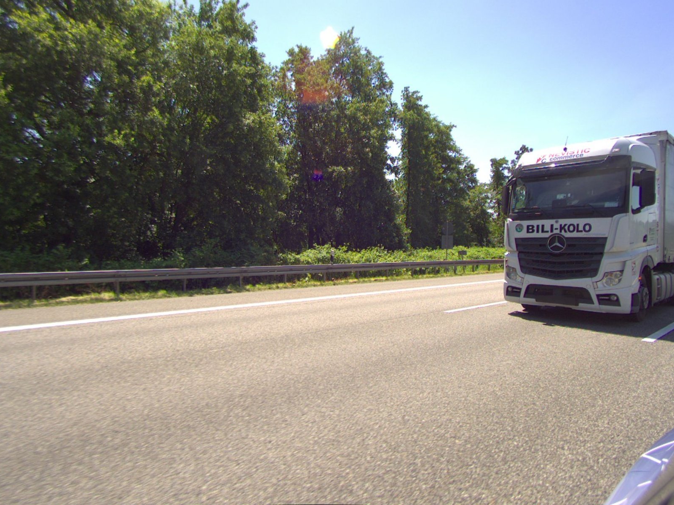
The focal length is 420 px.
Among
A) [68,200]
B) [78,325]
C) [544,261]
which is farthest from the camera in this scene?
[68,200]

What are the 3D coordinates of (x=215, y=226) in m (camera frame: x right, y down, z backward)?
(-5.40, -1.12, -18.25)

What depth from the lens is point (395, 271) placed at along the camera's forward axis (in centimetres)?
2264

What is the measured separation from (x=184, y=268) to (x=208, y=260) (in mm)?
2512

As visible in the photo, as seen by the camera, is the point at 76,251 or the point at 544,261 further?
the point at 76,251

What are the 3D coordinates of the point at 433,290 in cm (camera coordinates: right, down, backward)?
(320, 122, -1407)

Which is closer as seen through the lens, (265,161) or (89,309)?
(89,309)

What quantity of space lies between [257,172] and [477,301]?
12.1 metres

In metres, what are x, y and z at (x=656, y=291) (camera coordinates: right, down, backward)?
(6.98, 0.83, -9.45)

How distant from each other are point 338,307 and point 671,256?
25.6 feet

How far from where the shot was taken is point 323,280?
1732cm

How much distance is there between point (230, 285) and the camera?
14039 mm

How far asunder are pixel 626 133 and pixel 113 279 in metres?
13.9

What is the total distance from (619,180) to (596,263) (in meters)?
2.03

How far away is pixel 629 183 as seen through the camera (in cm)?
829

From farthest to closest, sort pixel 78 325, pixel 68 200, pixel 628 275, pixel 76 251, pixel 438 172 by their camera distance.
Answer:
pixel 438 172
pixel 68 200
pixel 76 251
pixel 628 275
pixel 78 325

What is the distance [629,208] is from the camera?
26.8 ft

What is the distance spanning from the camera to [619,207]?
8289 mm

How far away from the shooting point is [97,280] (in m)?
11.2

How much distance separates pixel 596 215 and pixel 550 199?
2.11 meters

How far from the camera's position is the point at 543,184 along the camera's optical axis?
10813 millimetres

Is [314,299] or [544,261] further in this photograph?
[314,299]

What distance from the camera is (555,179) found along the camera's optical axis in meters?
10.8
